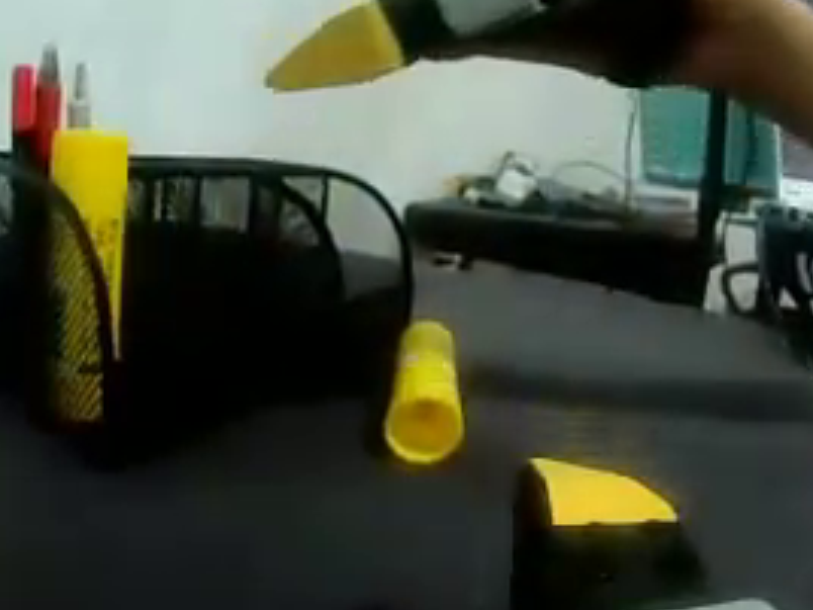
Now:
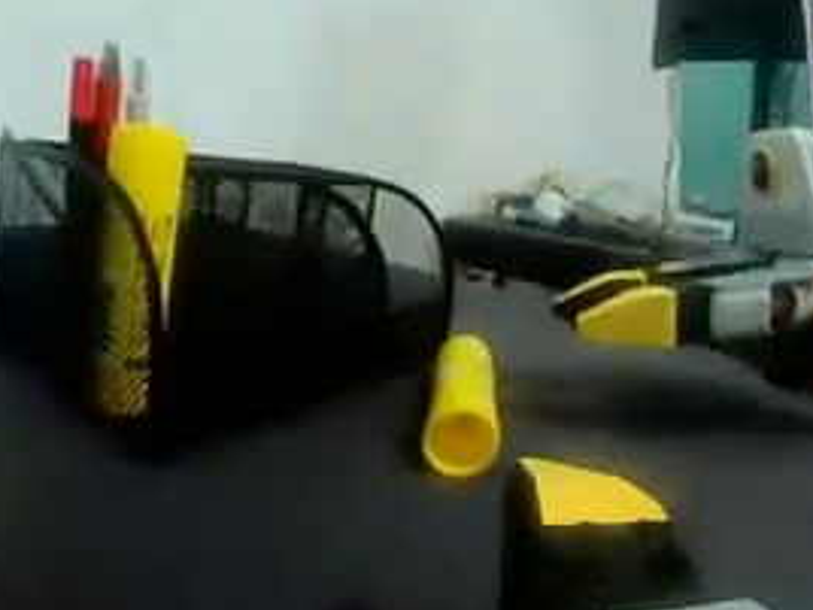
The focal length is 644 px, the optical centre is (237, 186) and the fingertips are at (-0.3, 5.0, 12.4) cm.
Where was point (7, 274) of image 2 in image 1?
out of view
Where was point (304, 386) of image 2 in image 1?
[265, 381]
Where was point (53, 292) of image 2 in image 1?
[6, 302]
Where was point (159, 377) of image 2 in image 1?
[112, 382]
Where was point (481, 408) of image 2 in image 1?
[443, 394]
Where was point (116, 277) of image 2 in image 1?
[65, 283]
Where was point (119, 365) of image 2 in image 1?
[74, 371]
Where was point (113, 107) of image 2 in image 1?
[54, 113]
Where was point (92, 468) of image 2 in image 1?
[56, 475]
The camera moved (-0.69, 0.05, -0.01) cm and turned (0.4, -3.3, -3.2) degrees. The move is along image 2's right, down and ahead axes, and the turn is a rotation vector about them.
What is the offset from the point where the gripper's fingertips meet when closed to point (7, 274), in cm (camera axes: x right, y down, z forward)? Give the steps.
Same point in image 1: out of view, so can't triangulate
Estimated depth ≈ 29.2 cm
Right of the camera ≈ -11.0 cm
Down from the camera ≈ 4.2 cm
From the fingertips = (right, down, depth) - fingertips = (-11.0, 4.2, 29.2) - (-0.3, 5.0, 12.4) = (-10.7, -0.8, 16.8) cm
Would closing now pinch that exact spot? no
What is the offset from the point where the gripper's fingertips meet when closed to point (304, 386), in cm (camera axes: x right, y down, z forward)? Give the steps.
Same point in image 1: (265, 381)
Lens distortion: too large to triangulate
Estimated depth ≈ 30.2 cm
Right of the camera ≈ 3.3 cm
Down from the camera ≈ 9.8 cm
From the fingertips = (right, down, depth) - fingertips = (3.3, 9.8, 30.2) - (-0.3, 5.0, 12.4) = (3.6, 4.8, 17.8) cm
Would closing now pinch that exact spot? no
